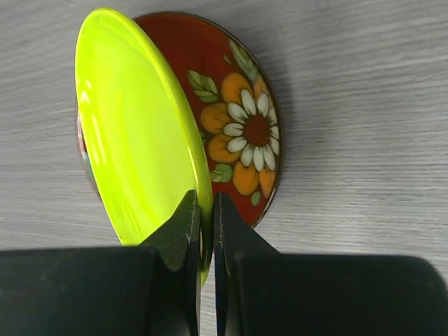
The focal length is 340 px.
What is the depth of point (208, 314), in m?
0.258
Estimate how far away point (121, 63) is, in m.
0.184
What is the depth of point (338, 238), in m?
0.199
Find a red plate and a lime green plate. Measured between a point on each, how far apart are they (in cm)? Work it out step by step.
Red plate: at (223, 80), depth ~ 15.7 cm
Lime green plate: at (141, 132), depth ~ 19.9 cm
Gap in the image plane ~ 5.2 cm
Depth gap = 19.9 - 15.7 = 4.2 cm
Distance = sqrt(gap in the image plane**2 + depth gap**2) = sqrt(5.2**2 + 4.2**2) = 6.7 cm
